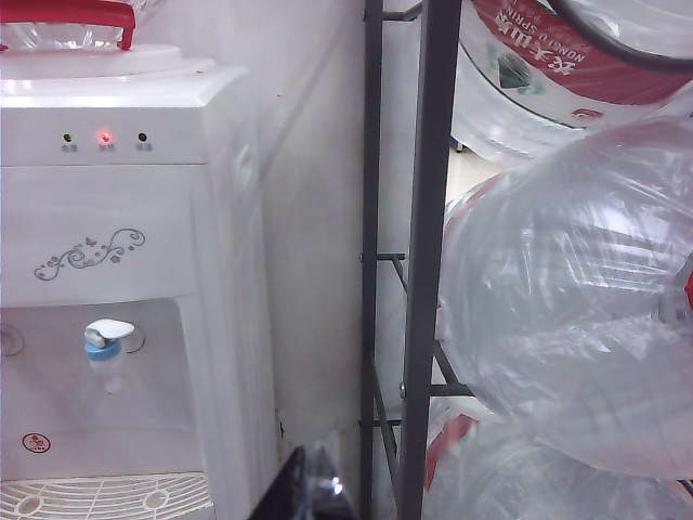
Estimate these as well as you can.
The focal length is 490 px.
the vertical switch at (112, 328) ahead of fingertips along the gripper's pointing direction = 22.4 cm
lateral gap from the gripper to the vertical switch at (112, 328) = 17.7 cm to the left
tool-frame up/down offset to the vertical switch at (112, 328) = 15.8 cm down
